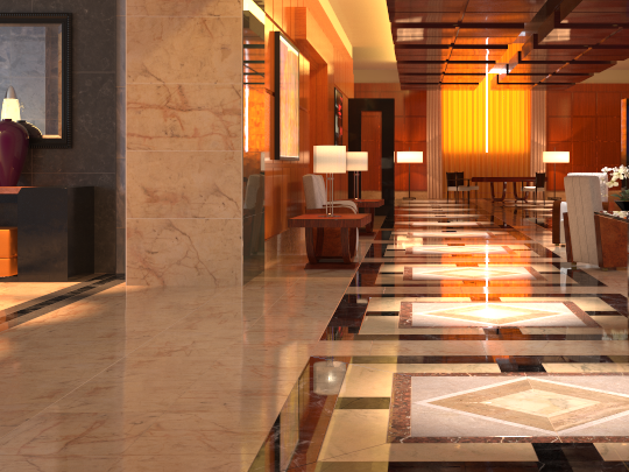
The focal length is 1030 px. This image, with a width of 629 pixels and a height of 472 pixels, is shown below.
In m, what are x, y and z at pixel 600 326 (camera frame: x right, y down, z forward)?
(1.88, 0.60, 6.71)

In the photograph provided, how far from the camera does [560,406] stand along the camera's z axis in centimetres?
454

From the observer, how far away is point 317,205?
38.8ft

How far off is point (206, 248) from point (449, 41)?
394 inches

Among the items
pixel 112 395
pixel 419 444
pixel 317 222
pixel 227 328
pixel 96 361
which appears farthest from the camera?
pixel 317 222

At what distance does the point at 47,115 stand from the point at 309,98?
5695 millimetres

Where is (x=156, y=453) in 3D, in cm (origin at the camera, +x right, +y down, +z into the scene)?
(-58, 80, 396)

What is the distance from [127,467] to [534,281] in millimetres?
6207

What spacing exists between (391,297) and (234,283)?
164 centimetres

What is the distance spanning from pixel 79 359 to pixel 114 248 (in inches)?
184

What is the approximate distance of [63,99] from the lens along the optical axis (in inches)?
410

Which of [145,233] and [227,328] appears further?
[145,233]

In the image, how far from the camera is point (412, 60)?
21355 millimetres

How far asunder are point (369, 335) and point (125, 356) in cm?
151

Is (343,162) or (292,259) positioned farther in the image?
(292,259)

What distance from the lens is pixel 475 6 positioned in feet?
46.0

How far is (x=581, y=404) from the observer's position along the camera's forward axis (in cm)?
455

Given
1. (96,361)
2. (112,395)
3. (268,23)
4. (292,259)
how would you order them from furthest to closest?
(292,259)
(268,23)
(96,361)
(112,395)

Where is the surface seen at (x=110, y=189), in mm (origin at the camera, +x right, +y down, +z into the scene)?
(-2003, -469, 10456)

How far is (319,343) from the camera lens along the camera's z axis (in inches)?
247

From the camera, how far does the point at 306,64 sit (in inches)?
594

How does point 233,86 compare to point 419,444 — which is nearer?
point 419,444

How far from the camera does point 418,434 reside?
4136 millimetres
